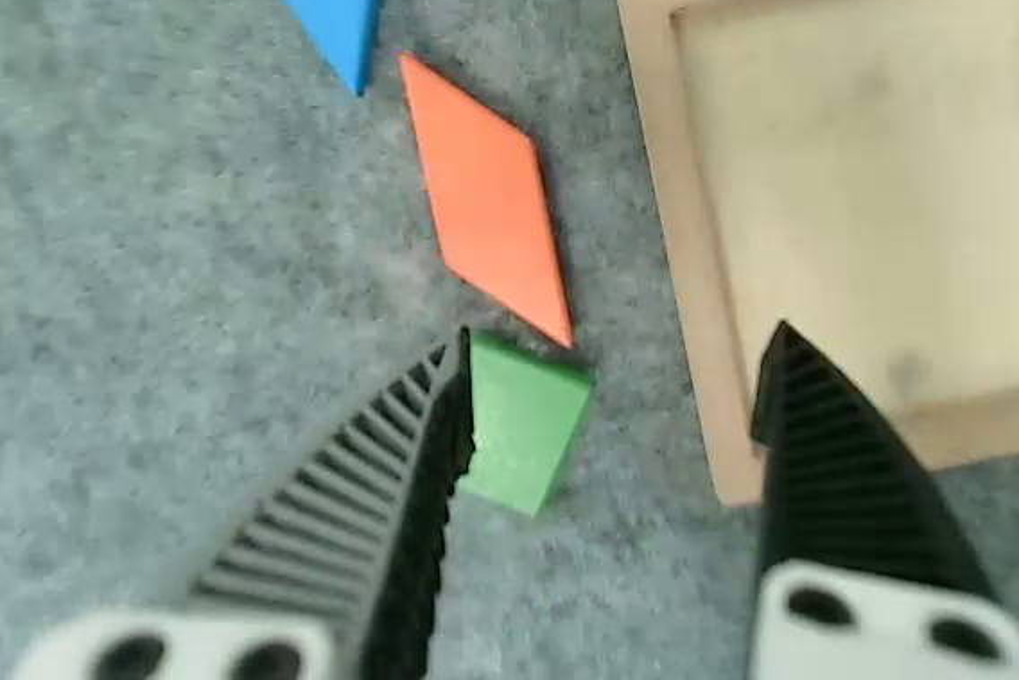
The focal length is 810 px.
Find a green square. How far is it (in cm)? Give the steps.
Location: (530, 402)
Endpoints: (483, 495), (535, 357)
Apparent size = √((535 − 483)² + (495 − 357)²) = 147 px
Actual size ≈ 3.5 cm
Distance from the camera = focal length × actual size ÷ apparent size = 810 × 3.5 ÷ 147 = 19.3 cm
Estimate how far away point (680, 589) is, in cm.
20.1
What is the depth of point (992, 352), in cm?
18.8
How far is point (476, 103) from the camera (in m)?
0.18
